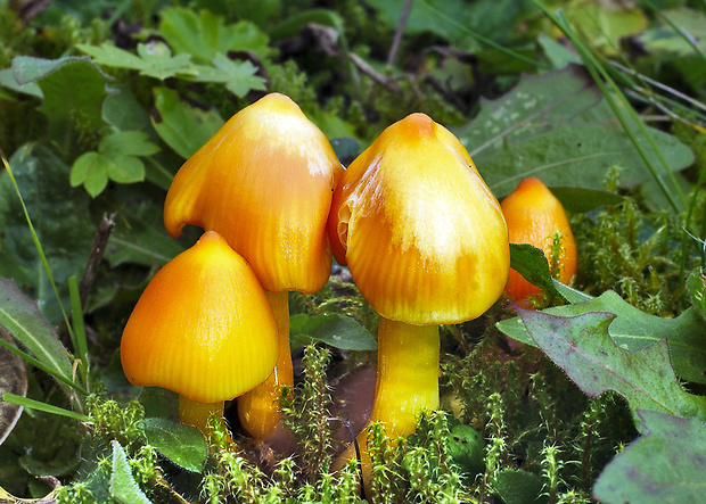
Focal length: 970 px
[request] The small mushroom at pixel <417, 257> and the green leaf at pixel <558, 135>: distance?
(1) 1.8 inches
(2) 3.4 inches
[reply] 2
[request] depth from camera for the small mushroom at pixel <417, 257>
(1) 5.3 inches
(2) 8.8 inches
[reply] 1
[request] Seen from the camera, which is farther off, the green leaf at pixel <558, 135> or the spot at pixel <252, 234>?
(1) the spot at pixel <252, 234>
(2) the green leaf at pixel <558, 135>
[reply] 2
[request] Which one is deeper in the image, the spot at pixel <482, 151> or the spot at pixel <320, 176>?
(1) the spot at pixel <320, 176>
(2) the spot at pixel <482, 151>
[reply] 2
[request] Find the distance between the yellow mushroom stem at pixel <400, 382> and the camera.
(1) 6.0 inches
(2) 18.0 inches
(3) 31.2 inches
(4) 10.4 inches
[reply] 1
